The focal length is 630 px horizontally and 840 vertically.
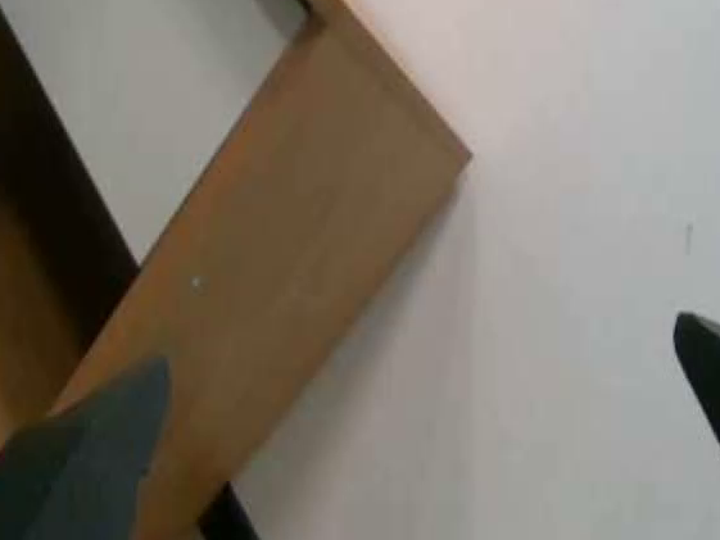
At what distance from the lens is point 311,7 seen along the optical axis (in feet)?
1.071

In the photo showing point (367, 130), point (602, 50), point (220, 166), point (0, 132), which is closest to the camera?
point (220, 166)

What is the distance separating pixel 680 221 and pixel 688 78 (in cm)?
9.9

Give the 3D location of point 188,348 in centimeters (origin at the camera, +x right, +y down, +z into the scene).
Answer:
(-12.2, 4.1, 44.4)

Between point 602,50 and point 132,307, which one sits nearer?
point 132,307

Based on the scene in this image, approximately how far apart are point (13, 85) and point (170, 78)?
0.435 meters

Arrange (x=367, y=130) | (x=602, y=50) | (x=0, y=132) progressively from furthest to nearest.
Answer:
(x=0, y=132), (x=602, y=50), (x=367, y=130)

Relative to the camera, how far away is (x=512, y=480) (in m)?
0.615

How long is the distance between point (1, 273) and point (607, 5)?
617 mm

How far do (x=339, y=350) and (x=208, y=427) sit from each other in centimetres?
17.3

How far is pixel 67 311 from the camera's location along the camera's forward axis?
648 millimetres

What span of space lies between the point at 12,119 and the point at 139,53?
44.0cm

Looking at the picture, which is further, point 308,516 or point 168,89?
point 308,516

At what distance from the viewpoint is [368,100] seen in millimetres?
405

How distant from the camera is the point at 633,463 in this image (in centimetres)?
57.3

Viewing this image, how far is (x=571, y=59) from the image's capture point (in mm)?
607

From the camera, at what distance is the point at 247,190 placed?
14.57 inches

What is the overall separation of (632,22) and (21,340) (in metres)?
0.614

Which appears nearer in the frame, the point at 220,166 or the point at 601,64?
the point at 220,166

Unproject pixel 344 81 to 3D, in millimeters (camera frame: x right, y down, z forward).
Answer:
(-9, -83, 370)

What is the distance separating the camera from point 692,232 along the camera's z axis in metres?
0.559

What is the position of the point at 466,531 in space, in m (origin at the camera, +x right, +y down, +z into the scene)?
(0.109, 0.201, 0.632)

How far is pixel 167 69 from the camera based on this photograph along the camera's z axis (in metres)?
0.365
